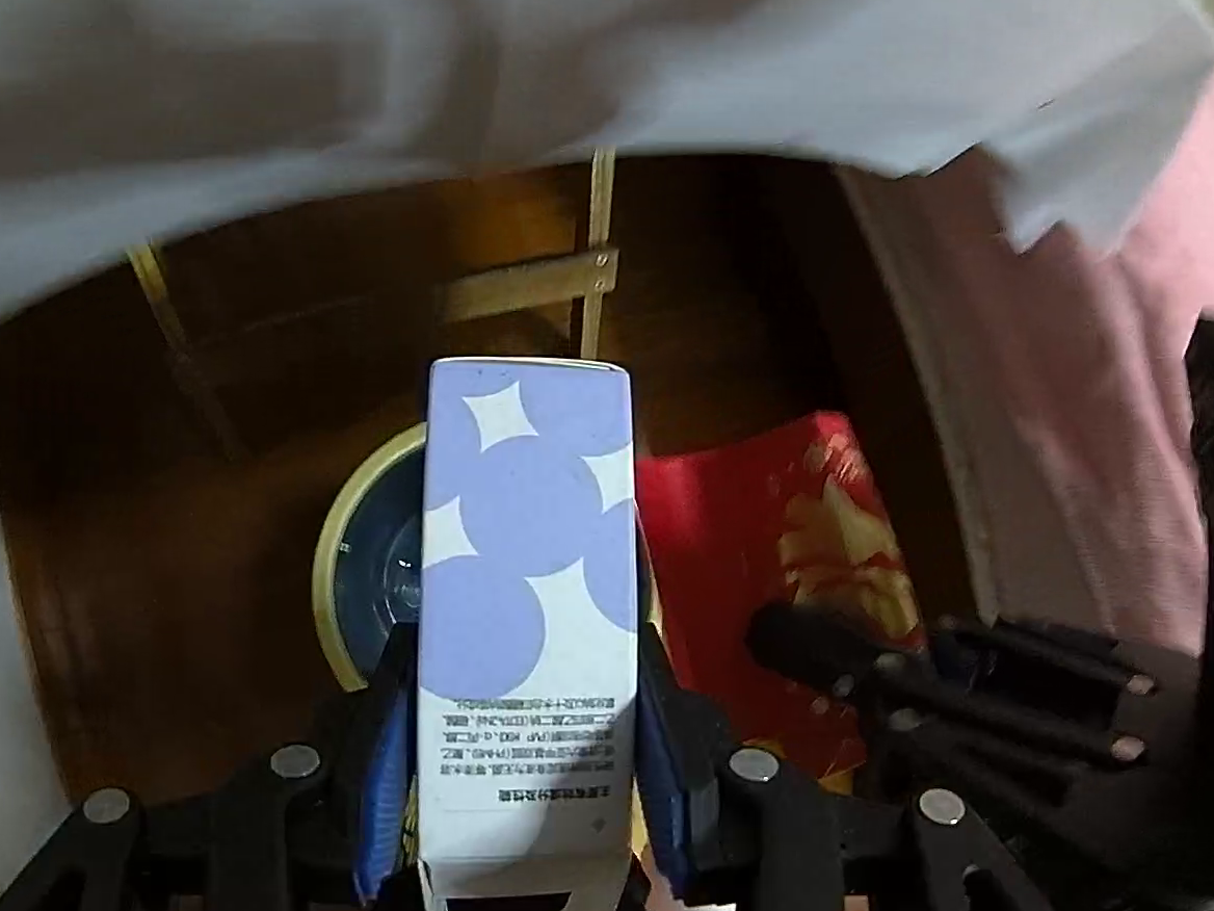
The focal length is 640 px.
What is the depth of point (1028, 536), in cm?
36.8
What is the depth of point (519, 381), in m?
0.10
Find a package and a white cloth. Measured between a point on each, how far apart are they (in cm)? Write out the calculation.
Package: at (530, 522), depth ≈ 10.0 cm
White cloth: at (62, 24), depth ≈ 6.8 cm
Difference across the image ≈ 11.7 cm
Depth difference = 10.0 - 6.8 = 3.2 cm
Distance = √(difference across the image² + depth difference²) = √(11.7² + 3.2²) = 12.1 cm
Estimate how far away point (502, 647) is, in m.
0.09
